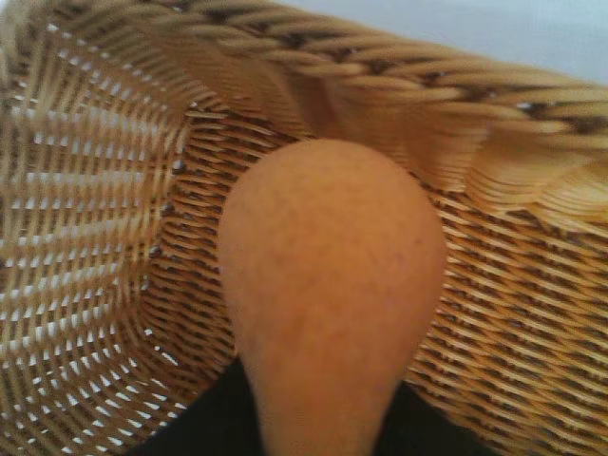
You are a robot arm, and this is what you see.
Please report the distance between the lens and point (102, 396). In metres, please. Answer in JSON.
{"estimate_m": 0.211}
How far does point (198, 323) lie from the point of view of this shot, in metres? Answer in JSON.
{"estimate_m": 0.226}
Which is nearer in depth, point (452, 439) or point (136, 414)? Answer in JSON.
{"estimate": "point (452, 439)"}
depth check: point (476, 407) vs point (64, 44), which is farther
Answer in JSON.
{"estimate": "point (476, 407)"}
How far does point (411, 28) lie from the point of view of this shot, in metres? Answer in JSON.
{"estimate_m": 0.195}
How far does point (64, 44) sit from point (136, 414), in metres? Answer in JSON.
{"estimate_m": 0.148}
